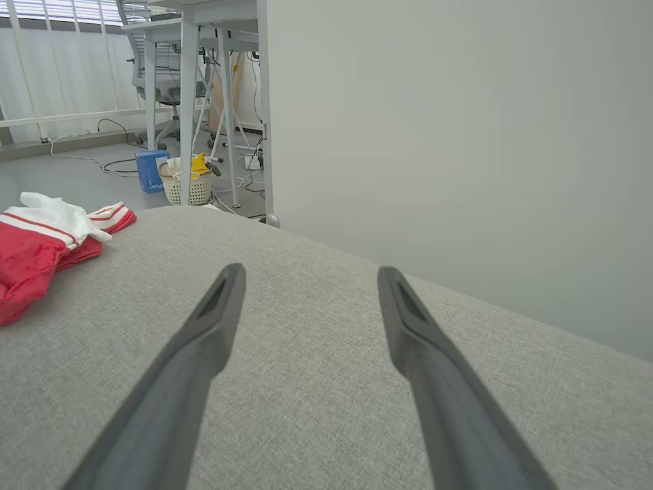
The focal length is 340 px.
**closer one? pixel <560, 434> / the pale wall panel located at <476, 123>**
Pixel <560, 434>

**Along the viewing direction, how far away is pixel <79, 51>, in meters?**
2.330 meters

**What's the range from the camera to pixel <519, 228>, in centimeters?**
49.4 centimeters

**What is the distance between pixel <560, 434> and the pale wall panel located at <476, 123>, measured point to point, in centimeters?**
40.0 centimeters

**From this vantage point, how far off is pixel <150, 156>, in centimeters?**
161.0 centimeters

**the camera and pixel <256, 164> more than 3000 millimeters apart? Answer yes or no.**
No

